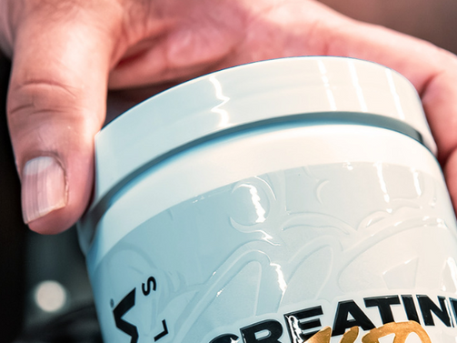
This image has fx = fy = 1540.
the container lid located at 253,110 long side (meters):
0.08
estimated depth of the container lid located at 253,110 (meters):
0.37
